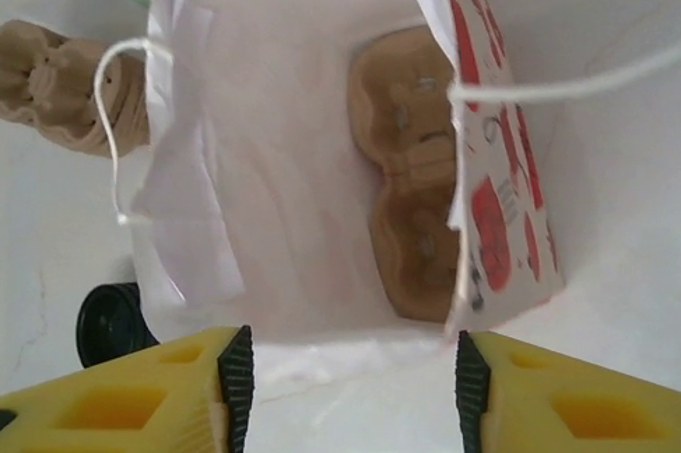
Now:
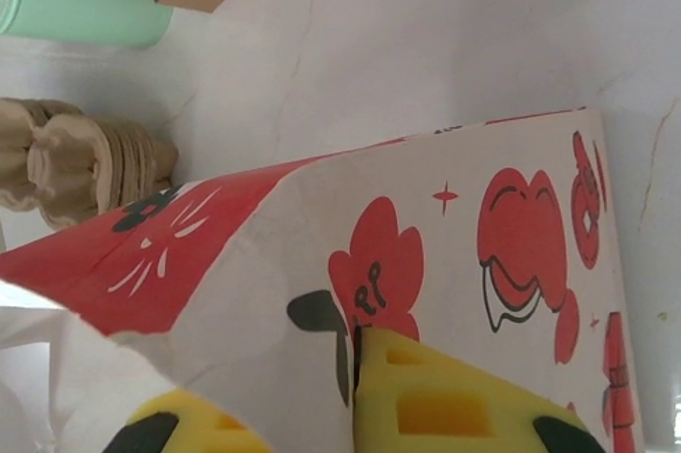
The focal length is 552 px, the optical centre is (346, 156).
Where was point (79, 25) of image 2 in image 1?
out of view
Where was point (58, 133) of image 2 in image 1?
[69, 55]
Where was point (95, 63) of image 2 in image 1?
[104, 17]
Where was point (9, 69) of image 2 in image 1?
[9, 13]
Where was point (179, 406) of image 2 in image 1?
on the gripper
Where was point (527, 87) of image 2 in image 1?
hidden
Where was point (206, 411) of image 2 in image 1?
on the gripper
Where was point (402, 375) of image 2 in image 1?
on the gripper
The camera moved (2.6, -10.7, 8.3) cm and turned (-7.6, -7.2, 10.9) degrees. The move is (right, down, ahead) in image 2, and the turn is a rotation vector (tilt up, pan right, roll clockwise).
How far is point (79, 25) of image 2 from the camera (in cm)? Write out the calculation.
Match in image 1: out of view, so can't triangulate
Depth by eye ≈ 46.3 cm
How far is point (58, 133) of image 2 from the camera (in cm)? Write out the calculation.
Match in image 1: (69, 55)
Lens distortion: small
Without the rotation = (69, 55) rotated by (7.6, 7.2, -10.9) degrees = (125, 32)
Shift in y = 32 - 133 = -101 px
Pixels from centre = 32 - 156 = -124 px
Depth = (focal length · move down - pixels from centre · move ahead) / shift = (552 · (-10.7) - (-124) · 8.3) / (-101) = (-5906.4 - (-1029.2)) / (-101) = -4877.2 / (-101) = 48.3 cm
